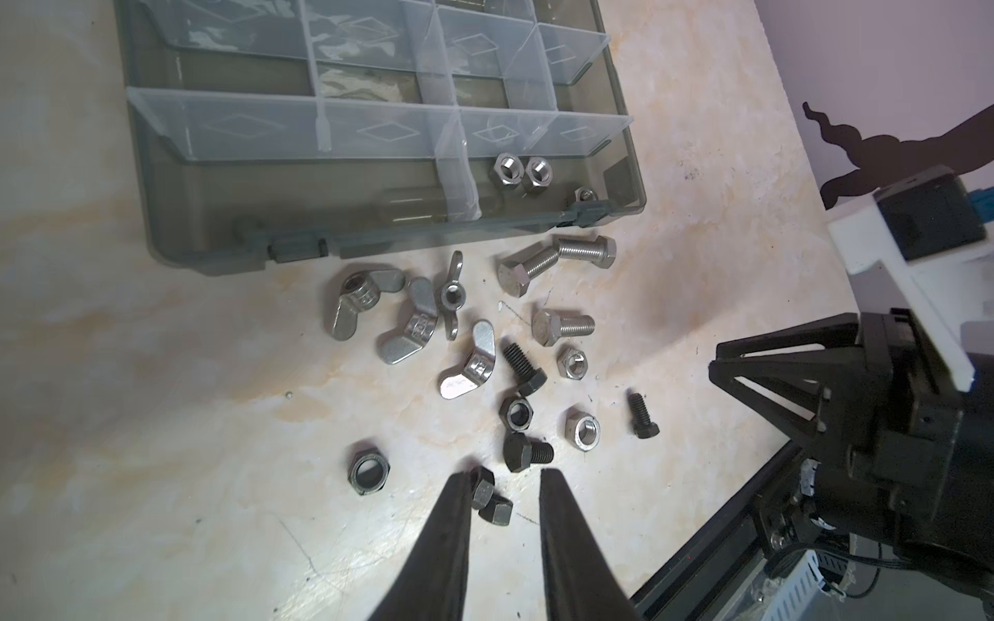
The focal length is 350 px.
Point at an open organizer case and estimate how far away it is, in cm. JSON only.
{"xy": [177, 215], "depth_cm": 17.0}
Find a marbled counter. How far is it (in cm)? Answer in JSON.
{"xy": [161, 403], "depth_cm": 17.3}
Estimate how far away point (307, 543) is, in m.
0.19
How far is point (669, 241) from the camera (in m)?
0.35
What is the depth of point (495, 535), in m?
0.23
